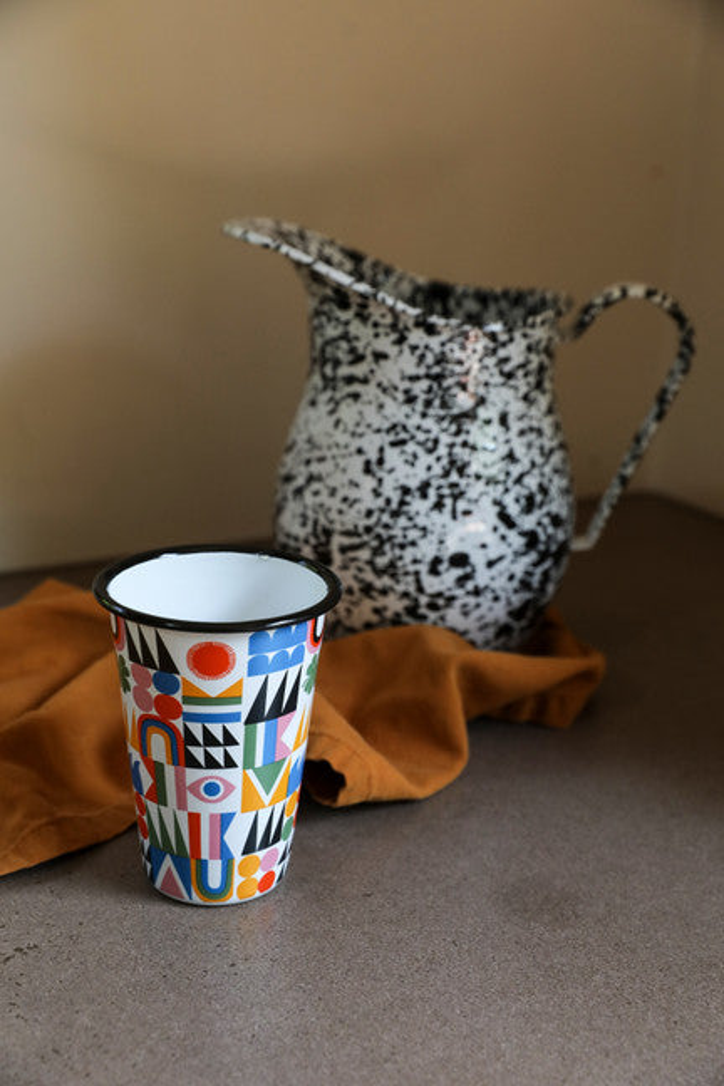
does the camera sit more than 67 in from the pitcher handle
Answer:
Nope.
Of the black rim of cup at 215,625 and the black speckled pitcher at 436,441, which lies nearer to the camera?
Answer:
black rim of cup
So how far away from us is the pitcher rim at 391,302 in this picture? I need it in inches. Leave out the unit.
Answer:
34.4
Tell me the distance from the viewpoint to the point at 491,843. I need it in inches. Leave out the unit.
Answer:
31.6
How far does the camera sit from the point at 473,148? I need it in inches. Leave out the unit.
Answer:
45.9
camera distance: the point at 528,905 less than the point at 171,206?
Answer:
Yep.
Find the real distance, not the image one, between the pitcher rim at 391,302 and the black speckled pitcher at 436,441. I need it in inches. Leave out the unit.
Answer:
3.0
